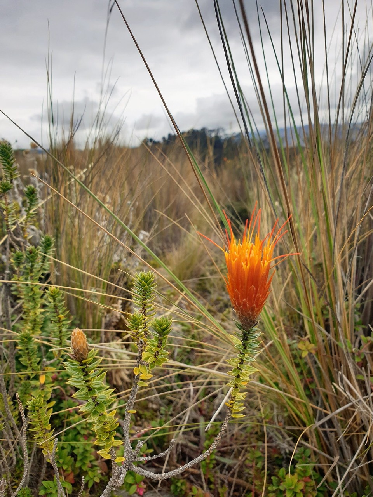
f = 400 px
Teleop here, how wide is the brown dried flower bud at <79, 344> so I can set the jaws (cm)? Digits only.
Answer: 0.8
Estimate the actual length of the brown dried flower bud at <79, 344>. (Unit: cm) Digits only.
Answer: 1.6
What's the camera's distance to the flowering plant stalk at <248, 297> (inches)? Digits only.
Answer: 7.8
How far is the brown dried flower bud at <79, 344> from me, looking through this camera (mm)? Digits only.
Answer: 186
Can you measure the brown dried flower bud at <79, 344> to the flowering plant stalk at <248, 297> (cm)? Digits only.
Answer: 8.3
